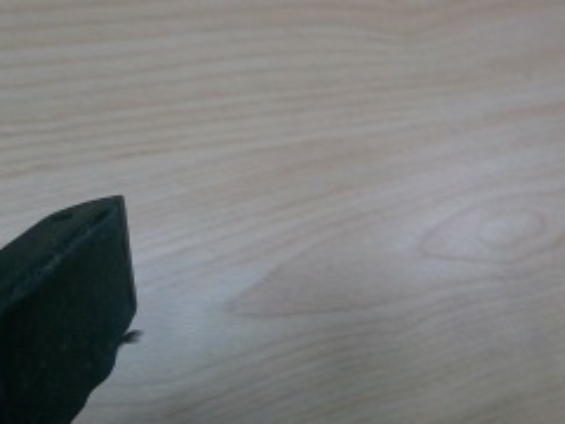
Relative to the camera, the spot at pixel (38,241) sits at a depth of 7 centimetres.
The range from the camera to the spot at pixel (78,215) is 8 centimetres.
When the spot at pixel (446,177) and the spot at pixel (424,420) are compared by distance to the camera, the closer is the spot at pixel (424,420).
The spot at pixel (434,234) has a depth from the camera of 15 centimetres.
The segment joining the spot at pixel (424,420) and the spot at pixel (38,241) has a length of 9 centimetres.
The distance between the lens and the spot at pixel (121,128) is 16 centimetres.
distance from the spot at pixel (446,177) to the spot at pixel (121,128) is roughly 10 centimetres
